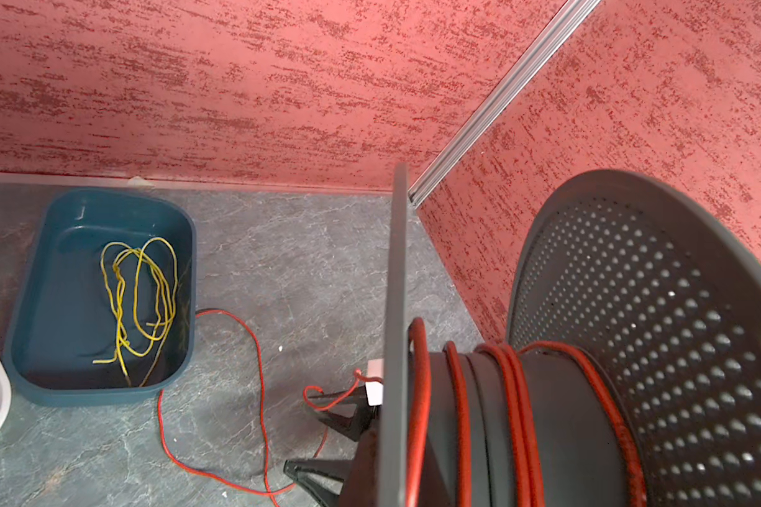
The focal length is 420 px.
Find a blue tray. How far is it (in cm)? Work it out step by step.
Position in the image: (64, 324)
Edges: (94, 404), (108, 190)
Span in pixels = √((108 - 94)² + (404 - 190)²) = 214 px
Physical span ≈ 25.0 cm
Distance = focal length × physical span / span in pixels = 420 × 25.0 / 214 = 49.1 cm
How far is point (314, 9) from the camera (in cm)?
56.0
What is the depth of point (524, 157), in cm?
89.5
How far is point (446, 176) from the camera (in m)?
1.046
